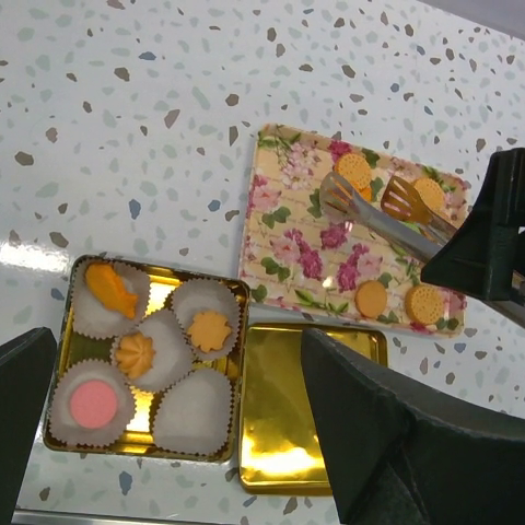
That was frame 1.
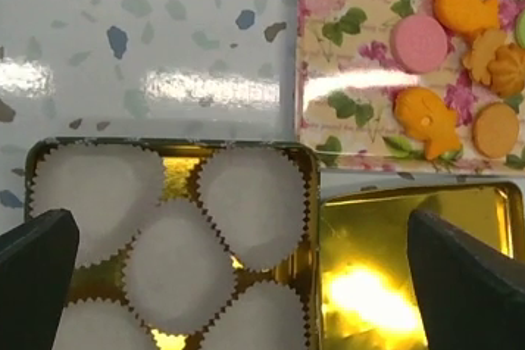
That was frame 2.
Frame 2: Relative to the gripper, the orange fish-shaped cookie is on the right.
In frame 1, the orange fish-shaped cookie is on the left.
